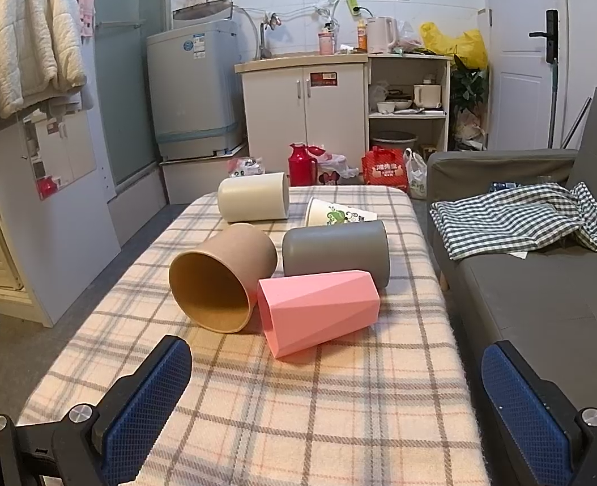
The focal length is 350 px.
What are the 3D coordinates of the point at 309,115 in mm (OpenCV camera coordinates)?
(51, -711, 1873)

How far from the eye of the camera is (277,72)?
70.00 inches

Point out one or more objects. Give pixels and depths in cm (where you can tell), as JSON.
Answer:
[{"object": "checked cloth", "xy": [520, 216], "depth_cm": 78.9}, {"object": "plaid-covered table", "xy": [316, 426], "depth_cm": 22.5}, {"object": "white printed cup", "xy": [339, 213], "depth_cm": 39.6}, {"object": "pink faceted cup", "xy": [319, 312], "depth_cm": 27.0}, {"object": "cream cup", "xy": [254, 197], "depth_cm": 50.4}, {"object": "brown paper cup", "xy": [220, 275]}]

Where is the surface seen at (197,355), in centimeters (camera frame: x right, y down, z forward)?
(-9.4, 10.2, 29.8)

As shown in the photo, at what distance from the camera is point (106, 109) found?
150.5 centimetres

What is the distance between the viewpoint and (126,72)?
1.62 meters

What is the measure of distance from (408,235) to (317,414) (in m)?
0.29

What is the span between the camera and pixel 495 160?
0.96 meters

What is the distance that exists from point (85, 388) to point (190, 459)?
0.14 meters

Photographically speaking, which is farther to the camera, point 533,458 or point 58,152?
point 58,152

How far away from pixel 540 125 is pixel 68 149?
2097 millimetres

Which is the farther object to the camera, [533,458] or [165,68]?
[165,68]

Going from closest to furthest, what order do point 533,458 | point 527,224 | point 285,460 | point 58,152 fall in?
point 533,458 → point 285,460 → point 527,224 → point 58,152

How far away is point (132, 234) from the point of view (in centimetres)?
176.1

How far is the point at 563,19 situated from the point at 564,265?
108.2cm

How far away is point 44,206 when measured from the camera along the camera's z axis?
3.580ft

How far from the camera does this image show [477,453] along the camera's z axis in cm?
18.0

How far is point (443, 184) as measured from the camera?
3.358 feet
